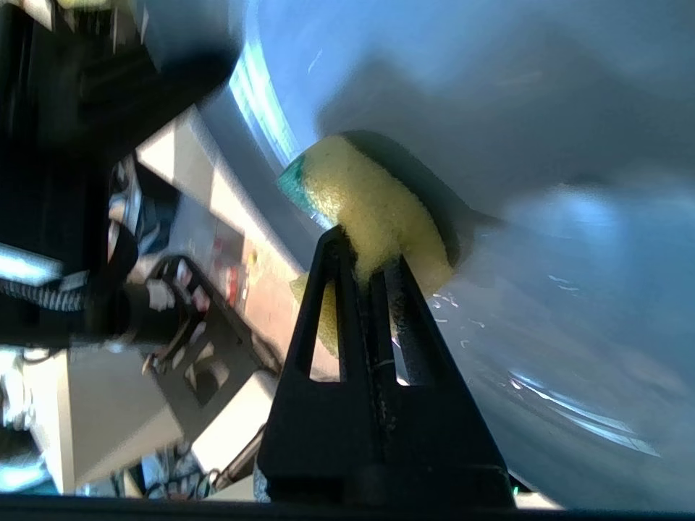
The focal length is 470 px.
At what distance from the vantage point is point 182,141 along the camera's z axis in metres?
0.540

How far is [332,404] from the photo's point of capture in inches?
3.12

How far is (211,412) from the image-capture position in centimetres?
56.1

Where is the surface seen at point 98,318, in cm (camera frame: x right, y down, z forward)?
(-27.1, 6.3, 48.3)

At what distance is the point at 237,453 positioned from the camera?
0.522 metres

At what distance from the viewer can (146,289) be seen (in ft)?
1.847

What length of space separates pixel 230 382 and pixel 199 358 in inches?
2.57

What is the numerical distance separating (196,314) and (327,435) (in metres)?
0.560

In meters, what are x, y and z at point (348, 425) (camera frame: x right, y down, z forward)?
(0.000, 0.027, 0.076)

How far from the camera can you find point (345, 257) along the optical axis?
0.117 metres

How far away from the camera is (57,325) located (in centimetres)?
43.3

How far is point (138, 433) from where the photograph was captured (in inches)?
70.76

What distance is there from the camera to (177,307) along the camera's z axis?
23.25 inches

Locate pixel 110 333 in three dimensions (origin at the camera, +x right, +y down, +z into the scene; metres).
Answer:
(-0.270, 0.083, 0.505)
